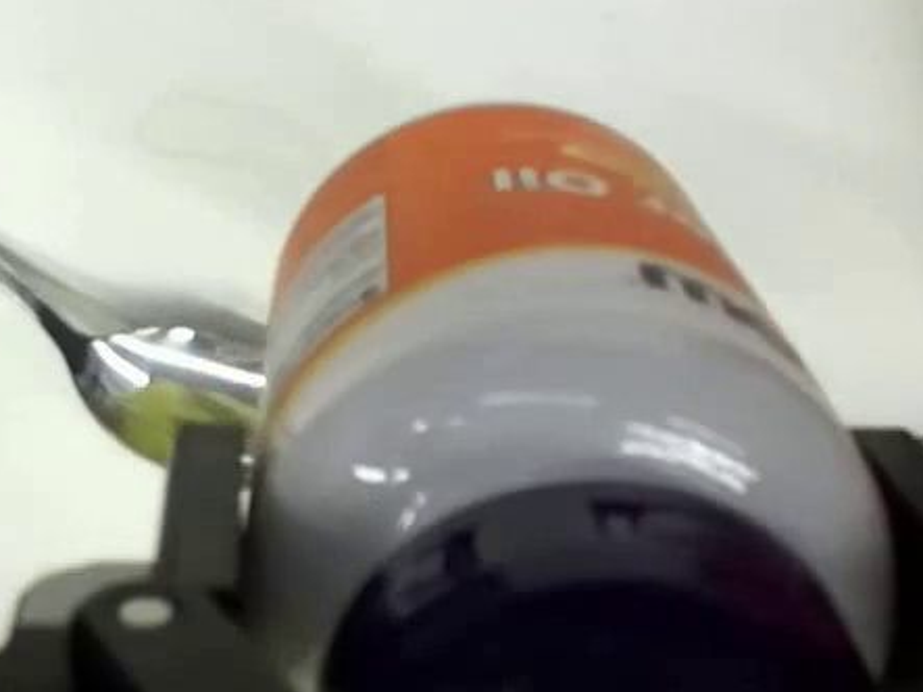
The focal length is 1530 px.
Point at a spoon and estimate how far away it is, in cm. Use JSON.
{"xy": [169, 359], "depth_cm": 30.8}
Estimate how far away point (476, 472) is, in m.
0.132
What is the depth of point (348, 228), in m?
0.172
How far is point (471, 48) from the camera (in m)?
0.252
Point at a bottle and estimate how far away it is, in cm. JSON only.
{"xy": [567, 526], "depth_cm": 12.4}
